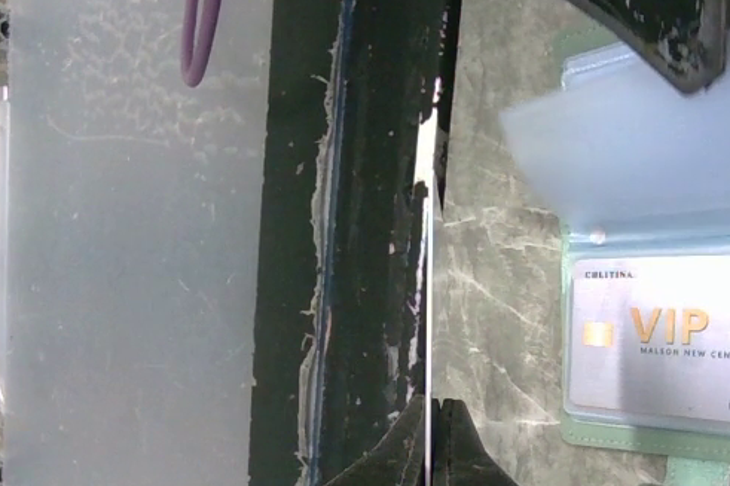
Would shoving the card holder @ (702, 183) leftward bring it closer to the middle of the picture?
yes
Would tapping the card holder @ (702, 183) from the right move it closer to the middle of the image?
yes
